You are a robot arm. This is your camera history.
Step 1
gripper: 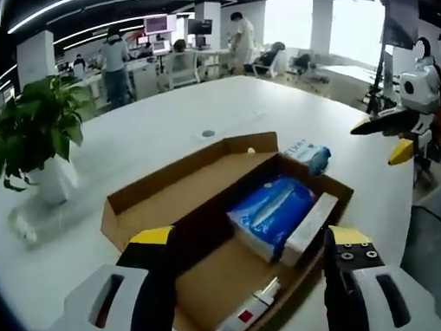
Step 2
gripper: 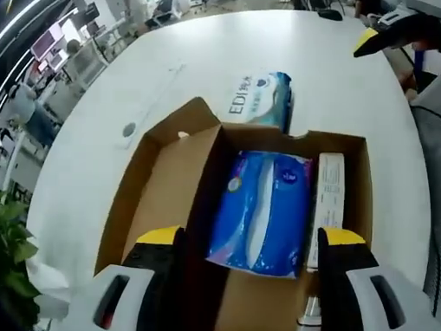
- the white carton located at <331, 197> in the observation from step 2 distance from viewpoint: 14.7 cm
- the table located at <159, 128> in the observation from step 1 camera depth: 60.8 cm
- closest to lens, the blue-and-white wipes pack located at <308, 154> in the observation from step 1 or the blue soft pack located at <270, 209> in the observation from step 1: The blue soft pack
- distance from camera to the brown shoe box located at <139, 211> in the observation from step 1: 29.0 cm
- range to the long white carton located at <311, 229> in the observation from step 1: 21.6 cm
